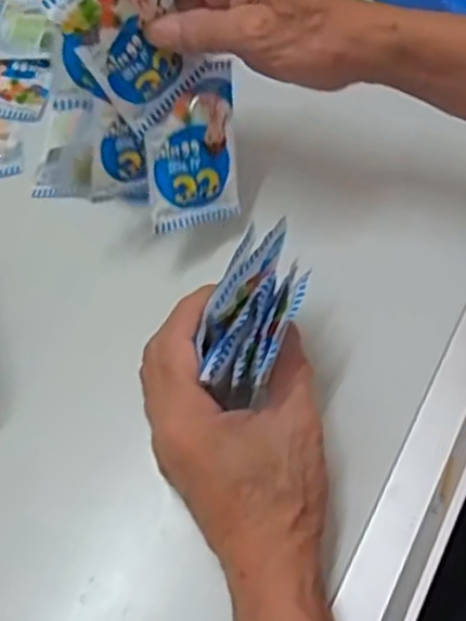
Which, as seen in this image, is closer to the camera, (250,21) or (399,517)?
(250,21)

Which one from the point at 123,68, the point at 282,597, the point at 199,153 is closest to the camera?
the point at 282,597

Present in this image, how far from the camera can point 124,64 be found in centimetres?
37.6

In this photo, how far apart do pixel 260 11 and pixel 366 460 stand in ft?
0.850

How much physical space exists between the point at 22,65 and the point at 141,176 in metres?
0.209

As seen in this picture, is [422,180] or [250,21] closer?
[250,21]

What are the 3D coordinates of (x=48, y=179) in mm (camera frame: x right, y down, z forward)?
(-136, -97, 515)

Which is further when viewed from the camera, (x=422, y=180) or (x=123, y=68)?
(x=422, y=180)

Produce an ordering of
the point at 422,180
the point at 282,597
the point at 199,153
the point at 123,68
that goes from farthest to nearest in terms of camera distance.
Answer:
the point at 422,180, the point at 199,153, the point at 123,68, the point at 282,597

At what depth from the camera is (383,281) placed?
1.606 feet

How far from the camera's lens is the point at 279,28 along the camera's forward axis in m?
0.353

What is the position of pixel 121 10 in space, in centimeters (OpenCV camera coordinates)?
(-5.9, -16.0, 35.9)

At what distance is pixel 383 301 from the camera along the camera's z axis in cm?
48.6

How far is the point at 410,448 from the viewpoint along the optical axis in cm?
42.2

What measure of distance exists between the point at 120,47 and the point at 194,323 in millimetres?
154

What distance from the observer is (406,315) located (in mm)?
481

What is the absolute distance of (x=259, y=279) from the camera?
36.3 cm

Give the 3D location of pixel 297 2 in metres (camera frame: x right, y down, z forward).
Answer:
(0.034, -0.161, 0.354)

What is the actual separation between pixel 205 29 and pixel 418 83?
0.120m

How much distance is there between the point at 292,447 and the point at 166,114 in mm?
201

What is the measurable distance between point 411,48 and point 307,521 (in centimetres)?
23.9

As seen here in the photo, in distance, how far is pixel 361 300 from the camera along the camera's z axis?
487 millimetres

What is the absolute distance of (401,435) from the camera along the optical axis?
44.6 centimetres
